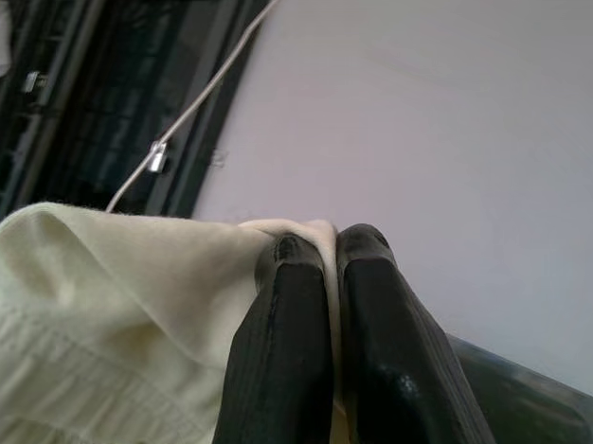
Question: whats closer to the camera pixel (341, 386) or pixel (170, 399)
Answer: Pixel (341, 386)

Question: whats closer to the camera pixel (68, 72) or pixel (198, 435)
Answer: Pixel (198, 435)

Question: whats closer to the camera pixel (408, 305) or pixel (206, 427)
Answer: Pixel (408, 305)

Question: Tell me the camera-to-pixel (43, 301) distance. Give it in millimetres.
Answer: Roughly 81 mm

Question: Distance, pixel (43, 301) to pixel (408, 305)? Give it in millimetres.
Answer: Roughly 74 mm

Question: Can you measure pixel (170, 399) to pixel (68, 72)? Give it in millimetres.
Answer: Roughly 1145 mm

